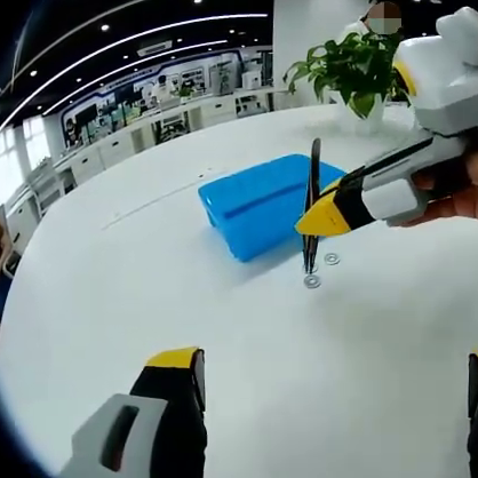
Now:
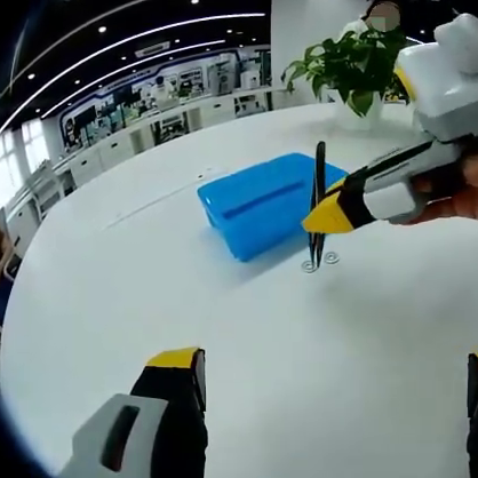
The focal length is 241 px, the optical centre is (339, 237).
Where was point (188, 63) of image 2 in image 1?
[189, 63]
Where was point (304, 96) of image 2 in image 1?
[306, 97]
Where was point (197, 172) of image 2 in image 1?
[197, 171]
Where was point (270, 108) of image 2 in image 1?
[271, 108]
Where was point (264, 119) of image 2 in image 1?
[265, 119]
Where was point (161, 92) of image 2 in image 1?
[163, 91]
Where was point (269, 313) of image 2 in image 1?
[268, 314]
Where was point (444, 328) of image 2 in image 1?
[443, 331]
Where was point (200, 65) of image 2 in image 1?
[202, 65]
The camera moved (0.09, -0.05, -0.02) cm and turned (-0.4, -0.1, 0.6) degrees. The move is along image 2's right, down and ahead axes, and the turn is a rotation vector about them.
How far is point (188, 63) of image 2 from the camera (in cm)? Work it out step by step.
Match in image 1: (189, 63)
Lens distortion: too large to triangulate
Depth by eye ≈ 306.2 cm
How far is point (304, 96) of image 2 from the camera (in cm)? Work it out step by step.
Match in image 1: (306, 97)
Lens distortion: too large to triangulate
Depth by eye ≈ 227.7 cm
